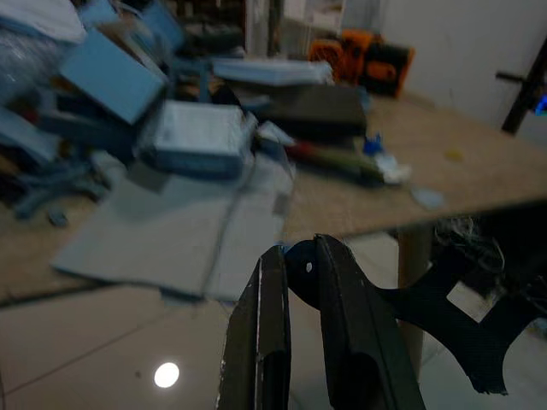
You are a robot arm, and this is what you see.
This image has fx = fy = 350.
farther from viewpoint the point at (x=391, y=328) vs the point at (x=259, y=193)	point at (x=259, y=193)
closer to viewer the point at (x=275, y=191) vs the grey sheets at pixel (x=172, y=235)	grey sheets at pixel (x=172, y=235)
sensor-to-point at (x=267, y=294) distance (centimetres)	7.9
larger camera distance the point at (x=83, y=219) or the point at (x=326, y=243)	point at (x=83, y=219)
depth at the point at (x=216, y=202) (centimetres)	31.8
